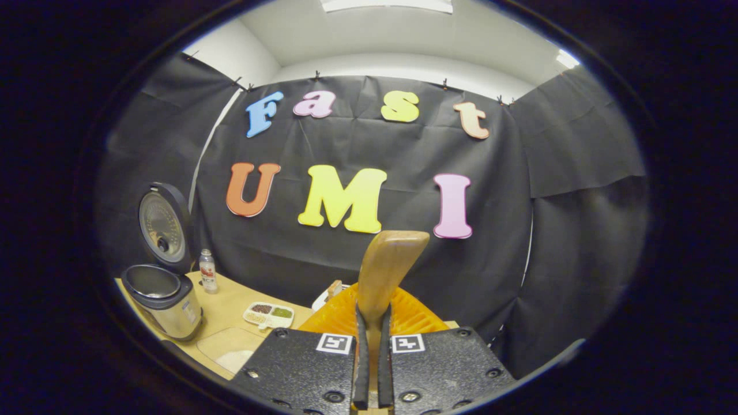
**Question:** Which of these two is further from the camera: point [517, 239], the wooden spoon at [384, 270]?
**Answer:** Point [517, 239].

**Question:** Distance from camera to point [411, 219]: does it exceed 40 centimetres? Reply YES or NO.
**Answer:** YES.

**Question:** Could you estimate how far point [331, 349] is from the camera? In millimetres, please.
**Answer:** Approx. 53 millimetres.

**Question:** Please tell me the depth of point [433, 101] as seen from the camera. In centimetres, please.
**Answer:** Approx. 87.7 centimetres.

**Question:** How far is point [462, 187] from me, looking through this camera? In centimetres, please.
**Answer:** Approx. 74.3 centimetres.

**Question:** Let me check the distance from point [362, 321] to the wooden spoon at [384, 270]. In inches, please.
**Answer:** Approx. 1.4 inches.

